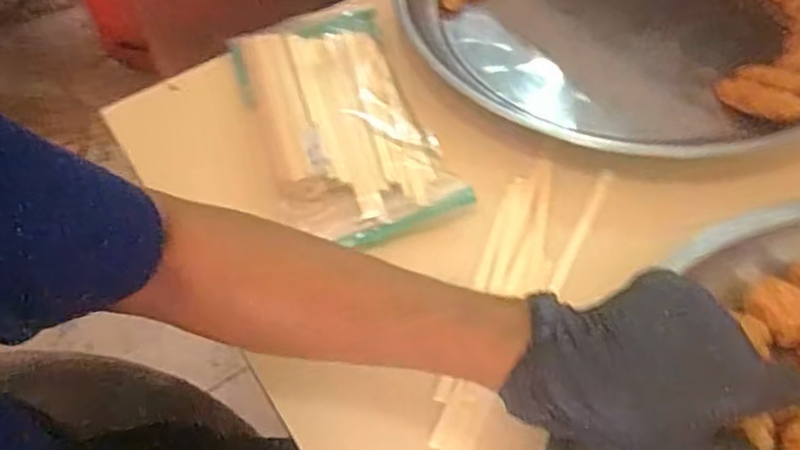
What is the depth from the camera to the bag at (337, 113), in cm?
57.8
